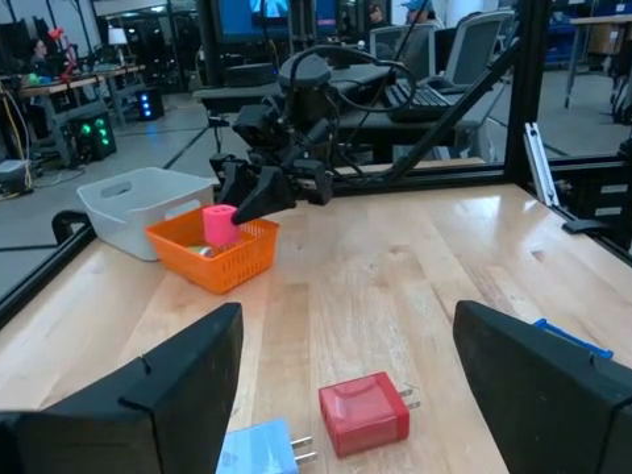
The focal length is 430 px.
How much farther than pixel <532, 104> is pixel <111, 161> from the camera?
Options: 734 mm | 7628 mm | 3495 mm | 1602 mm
3495 mm
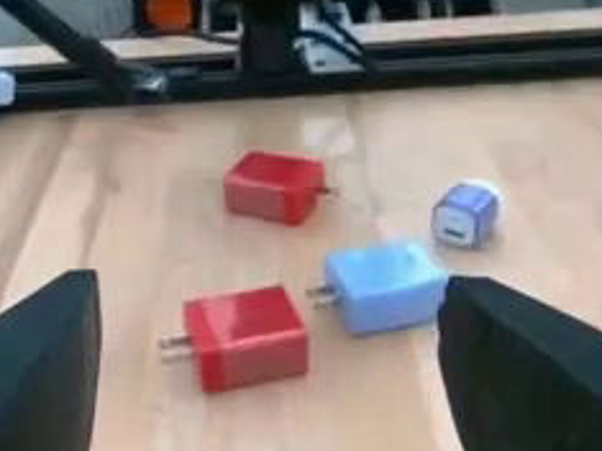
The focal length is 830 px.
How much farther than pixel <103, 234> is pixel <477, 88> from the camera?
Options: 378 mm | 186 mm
186 mm
